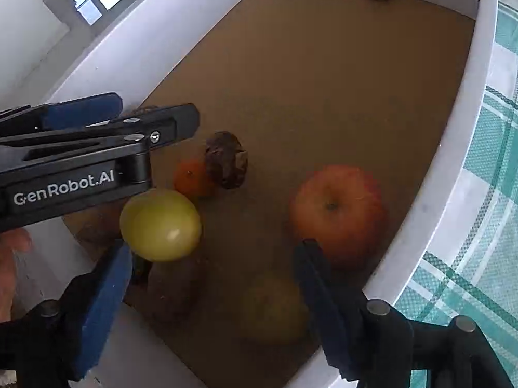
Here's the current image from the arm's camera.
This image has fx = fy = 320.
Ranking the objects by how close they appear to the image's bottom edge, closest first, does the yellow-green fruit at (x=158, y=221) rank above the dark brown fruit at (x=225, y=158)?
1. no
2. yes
2. yes
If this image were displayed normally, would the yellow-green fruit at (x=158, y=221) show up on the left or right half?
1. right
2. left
2. left
